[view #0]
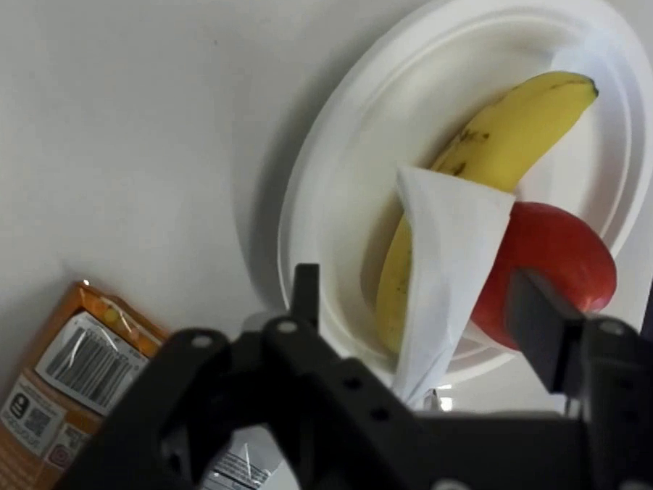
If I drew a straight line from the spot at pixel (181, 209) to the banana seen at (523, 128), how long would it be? about 15.9 cm
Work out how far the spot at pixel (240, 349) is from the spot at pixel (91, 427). about 12.6 cm
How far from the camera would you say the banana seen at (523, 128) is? about 24.6 cm
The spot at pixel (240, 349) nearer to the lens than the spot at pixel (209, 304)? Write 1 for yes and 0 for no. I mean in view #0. 1
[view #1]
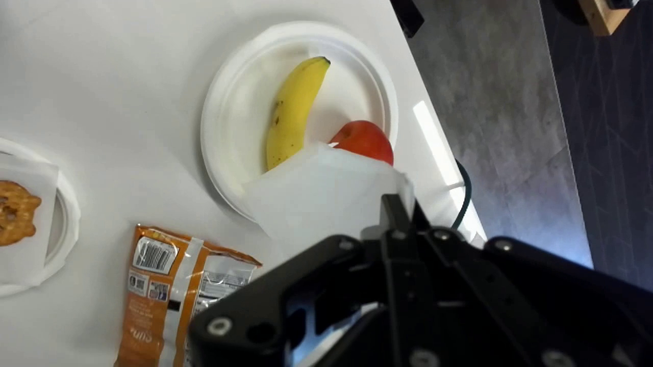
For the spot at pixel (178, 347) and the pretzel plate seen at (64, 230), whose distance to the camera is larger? the pretzel plate seen at (64, 230)
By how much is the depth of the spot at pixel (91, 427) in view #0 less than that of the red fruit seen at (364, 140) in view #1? 17.4 cm
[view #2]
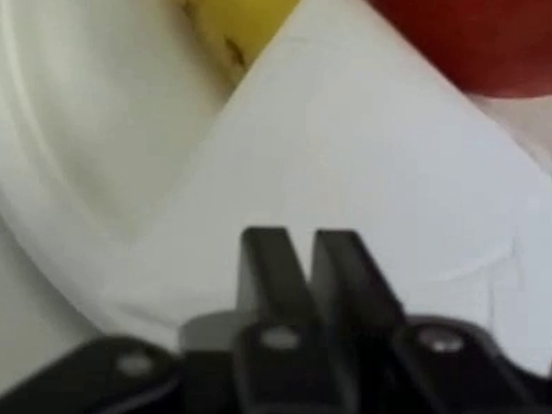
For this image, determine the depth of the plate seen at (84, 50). about 26.6 cm
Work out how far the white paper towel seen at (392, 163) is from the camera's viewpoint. about 22.0 cm
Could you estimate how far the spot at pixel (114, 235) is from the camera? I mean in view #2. about 26.1 cm
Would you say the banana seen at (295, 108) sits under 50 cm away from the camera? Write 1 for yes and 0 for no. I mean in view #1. 1
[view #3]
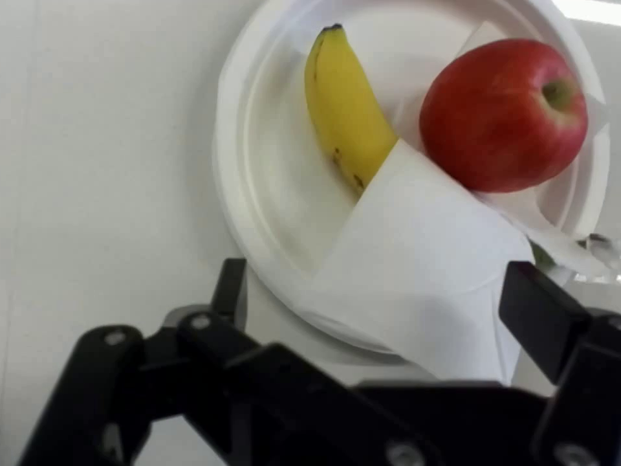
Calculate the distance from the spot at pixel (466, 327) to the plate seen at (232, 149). about 14.1 cm
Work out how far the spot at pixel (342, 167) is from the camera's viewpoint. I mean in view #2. about 21.3 cm
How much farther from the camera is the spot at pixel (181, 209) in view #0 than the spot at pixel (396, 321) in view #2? 9.1 cm
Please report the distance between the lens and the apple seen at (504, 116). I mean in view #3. about 21.5 cm
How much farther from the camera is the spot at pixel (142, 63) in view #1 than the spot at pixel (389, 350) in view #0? 4.5 cm
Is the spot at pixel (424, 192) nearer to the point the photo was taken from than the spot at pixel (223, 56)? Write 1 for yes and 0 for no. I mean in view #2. 1
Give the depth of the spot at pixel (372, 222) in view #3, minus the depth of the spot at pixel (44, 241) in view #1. -13.5 cm
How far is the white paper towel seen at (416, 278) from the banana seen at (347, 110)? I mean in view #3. about 9.5 cm
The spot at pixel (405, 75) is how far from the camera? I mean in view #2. about 23.5 cm
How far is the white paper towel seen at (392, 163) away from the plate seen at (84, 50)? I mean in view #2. about 9.3 cm
